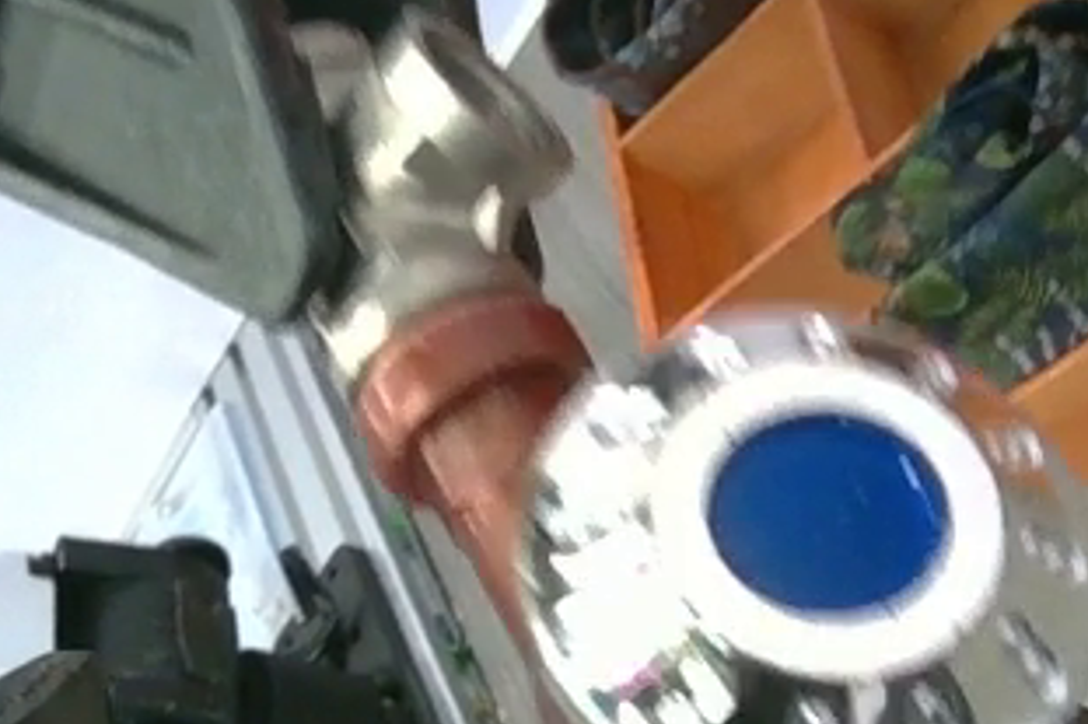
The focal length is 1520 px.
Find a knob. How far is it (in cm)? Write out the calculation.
Pixel: (806, 547)
Opposite edges: (550, 691), (1080, 511)
Size in pixels = sqrt((1080 - 550)^2 + (691 - 511)^2) = 560 px
Physical size: about 3.9 cm
Distance from the camera = focal length * physical size / size in pixels = 1520 * 3.9 / 560 = 10.6 cm
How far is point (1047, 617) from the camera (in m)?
0.101
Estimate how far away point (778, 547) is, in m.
0.100
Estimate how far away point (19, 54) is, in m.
0.196
